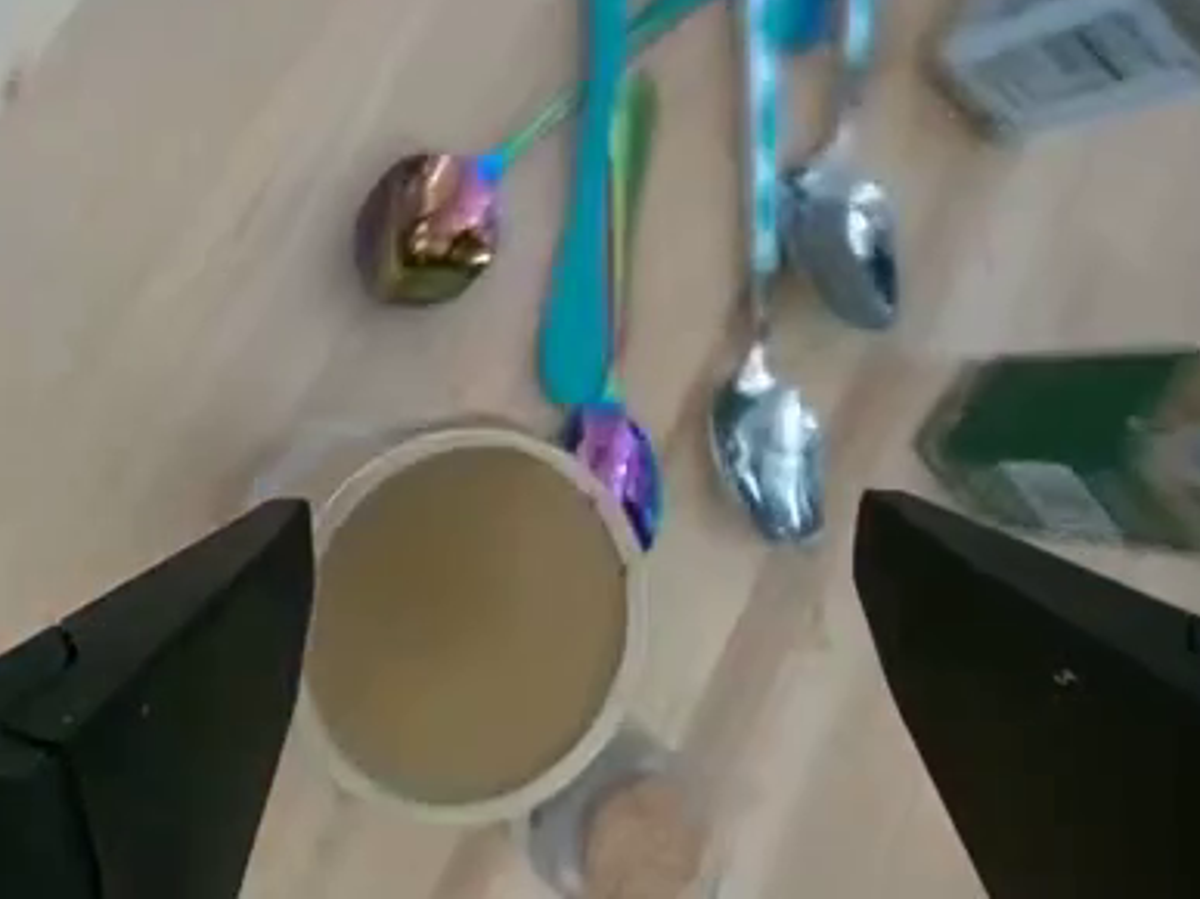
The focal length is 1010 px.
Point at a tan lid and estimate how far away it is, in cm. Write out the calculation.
Position in the image: (472, 618)
Endpoints: (456, 826), (496, 425)
Span in pixels = sqrt((496 - 456)^2 + (826 - 425)^2) = 403 px
Real span ≈ 5.7 cm
Depth = focal length * real span / span in pixels = 1010 * 5.7 / 403 = 14.3 cm
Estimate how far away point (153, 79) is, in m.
0.24
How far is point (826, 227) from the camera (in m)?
0.28
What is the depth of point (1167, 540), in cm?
25.1
